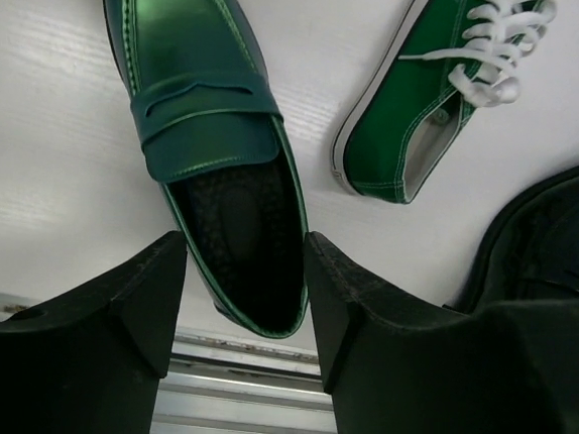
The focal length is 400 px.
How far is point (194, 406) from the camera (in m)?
0.342
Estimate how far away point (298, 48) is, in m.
0.313
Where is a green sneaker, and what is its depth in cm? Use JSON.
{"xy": [479, 14], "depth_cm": 28.1}
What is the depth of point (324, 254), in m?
0.128
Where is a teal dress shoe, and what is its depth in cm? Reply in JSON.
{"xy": [217, 150], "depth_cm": 22.0}
